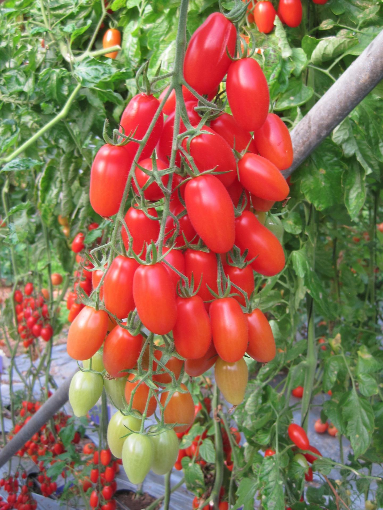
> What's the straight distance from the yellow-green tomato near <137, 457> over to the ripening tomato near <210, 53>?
0.239 m
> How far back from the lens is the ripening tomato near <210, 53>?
0.366 m
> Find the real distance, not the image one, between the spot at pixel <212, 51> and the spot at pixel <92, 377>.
0.212 m
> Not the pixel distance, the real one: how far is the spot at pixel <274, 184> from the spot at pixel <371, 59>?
0.119 m
